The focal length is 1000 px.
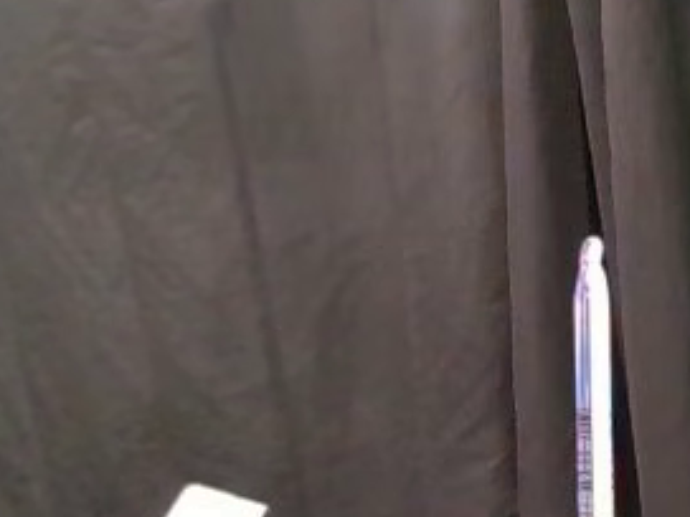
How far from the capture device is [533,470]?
1041 millimetres

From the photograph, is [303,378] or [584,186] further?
[303,378]

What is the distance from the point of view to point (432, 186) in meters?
1.173

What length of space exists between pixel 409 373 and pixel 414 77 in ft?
1.159

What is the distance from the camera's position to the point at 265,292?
128.4cm

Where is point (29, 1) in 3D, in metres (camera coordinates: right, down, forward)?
(-0.390, -0.325, 1.371)

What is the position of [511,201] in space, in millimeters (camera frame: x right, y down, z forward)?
(177, -61, 1055)

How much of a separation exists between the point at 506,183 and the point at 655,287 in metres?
0.242

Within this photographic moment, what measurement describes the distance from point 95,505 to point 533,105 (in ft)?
2.677

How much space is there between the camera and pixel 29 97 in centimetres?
138.4

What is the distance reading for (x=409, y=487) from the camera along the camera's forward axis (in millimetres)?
1229

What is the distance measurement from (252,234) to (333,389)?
216mm

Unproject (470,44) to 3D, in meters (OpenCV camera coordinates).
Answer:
(0.142, -0.241, 1.126)

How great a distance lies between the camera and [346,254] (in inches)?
48.71

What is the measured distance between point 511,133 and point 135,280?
0.557 meters

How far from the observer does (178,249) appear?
1324 millimetres

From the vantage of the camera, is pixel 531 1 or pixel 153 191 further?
pixel 153 191

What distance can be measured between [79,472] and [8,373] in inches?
6.43

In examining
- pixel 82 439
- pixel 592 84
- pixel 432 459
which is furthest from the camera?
pixel 82 439

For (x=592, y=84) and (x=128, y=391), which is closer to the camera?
(x=592, y=84)

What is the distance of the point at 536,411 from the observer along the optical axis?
3.392ft

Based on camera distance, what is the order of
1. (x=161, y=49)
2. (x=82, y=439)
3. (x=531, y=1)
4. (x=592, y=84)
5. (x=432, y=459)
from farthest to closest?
(x=82, y=439), (x=161, y=49), (x=432, y=459), (x=531, y=1), (x=592, y=84)

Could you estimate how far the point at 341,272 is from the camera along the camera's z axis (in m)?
1.242
